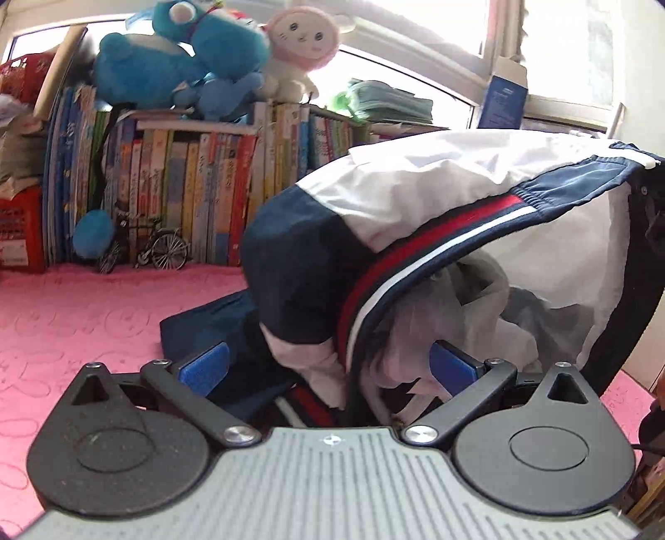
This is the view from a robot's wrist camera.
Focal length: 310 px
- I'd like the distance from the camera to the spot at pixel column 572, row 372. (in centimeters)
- roughly 7.2 centimeters
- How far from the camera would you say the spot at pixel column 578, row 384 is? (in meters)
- roughly 0.066 meters
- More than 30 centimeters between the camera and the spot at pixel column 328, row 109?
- yes
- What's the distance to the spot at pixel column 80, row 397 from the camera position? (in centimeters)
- roughly 6.3 centimeters
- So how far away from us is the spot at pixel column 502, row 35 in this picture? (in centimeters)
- roughly 66.1 centimeters
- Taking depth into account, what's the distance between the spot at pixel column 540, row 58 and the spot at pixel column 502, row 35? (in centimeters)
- roughly 14.3 centimeters
